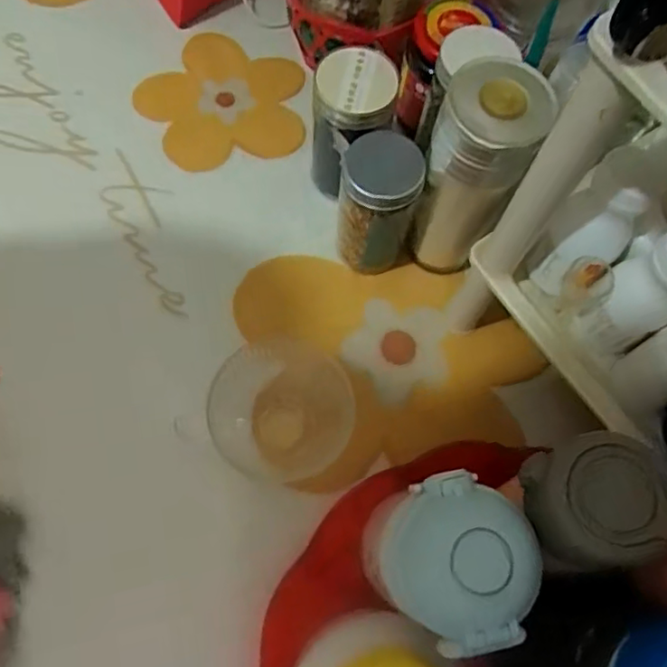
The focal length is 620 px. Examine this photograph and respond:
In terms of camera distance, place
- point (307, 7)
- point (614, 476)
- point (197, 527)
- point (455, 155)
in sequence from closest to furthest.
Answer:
point (614, 476), point (455, 155), point (307, 7), point (197, 527)

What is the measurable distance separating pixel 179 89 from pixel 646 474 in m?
0.53

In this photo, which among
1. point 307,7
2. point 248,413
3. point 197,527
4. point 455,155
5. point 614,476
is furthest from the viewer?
point 197,527

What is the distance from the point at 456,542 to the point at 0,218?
1.590 feet

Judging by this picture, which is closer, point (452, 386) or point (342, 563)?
point (342, 563)

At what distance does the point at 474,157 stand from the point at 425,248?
0.13 m

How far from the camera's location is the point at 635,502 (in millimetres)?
287

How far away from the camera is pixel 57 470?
0.56 m

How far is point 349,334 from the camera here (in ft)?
1.75

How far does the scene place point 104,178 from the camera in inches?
22.17

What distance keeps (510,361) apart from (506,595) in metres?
0.26

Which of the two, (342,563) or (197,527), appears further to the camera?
(197,527)

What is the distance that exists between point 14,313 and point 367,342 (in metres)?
0.30

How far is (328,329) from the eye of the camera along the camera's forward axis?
1.768ft

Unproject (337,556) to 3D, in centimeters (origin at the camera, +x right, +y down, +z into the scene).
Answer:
(0.3, 15.7, 43.9)

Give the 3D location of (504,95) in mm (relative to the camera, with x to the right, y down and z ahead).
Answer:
(104, -145, 379)

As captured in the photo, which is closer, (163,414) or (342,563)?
(342,563)

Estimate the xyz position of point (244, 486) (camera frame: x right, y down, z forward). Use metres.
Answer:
(-0.085, 0.147, 0.598)

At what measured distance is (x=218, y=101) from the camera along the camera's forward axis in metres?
0.60

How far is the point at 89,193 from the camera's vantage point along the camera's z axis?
1.834ft

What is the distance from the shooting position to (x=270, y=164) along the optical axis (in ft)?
1.89

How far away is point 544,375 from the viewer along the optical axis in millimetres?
515

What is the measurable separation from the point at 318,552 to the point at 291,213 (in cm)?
28.9
